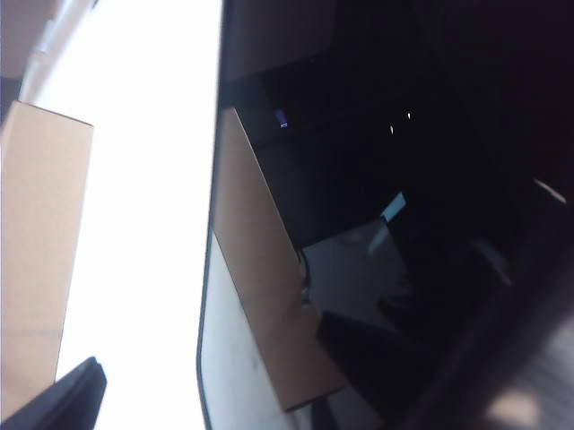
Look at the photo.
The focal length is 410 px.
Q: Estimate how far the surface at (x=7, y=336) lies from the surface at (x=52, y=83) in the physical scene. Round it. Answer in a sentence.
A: The distance of the surface at (x=52, y=83) from the surface at (x=7, y=336) is about 48 cm.
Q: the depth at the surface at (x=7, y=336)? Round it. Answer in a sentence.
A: The camera's distance to the surface at (x=7, y=336) comes out to 31 cm.
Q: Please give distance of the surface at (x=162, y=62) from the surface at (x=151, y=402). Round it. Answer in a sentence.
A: The surface at (x=162, y=62) and the surface at (x=151, y=402) are 23 cm apart.
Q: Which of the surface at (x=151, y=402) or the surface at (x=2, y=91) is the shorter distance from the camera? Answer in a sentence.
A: Looking at the surface at (x=151, y=402) and the surface at (x=2, y=91), the camera sits closer to the surface at (x=151, y=402).
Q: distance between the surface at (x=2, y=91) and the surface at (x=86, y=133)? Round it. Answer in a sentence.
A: The segment joining the surface at (x=2, y=91) and the surface at (x=86, y=133) has a length of 74 cm.
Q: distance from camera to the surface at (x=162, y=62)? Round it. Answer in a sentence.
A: Relative to the camera, the surface at (x=162, y=62) sits at a depth of 30 cm.
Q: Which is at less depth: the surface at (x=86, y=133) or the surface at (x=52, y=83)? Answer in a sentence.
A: Of the surface at (x=86, y=133) and the surface at (x=52, y=83), the shallower in depth is the surface at (x=86, y=133).
